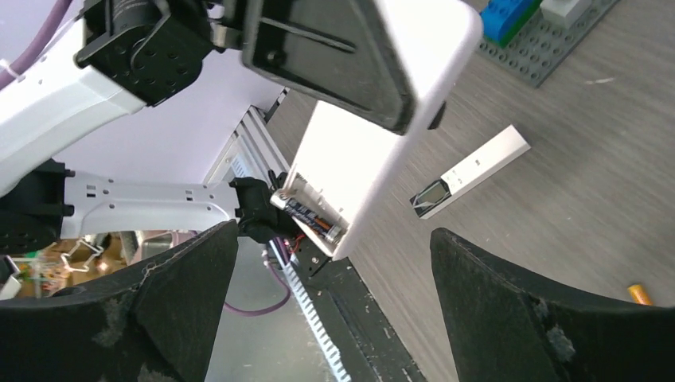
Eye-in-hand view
depth at the spot at 378,179: 155 millimetres
depth at the spot at 172,127: 708 millimetres
depth at the spot at 366,276: 505 millimetres
depth at the spot at 620,284: 321 millimetres
depth at the spot at 262,178: 702 millimetres
depth at the spot at 81,40: 234 millimetres
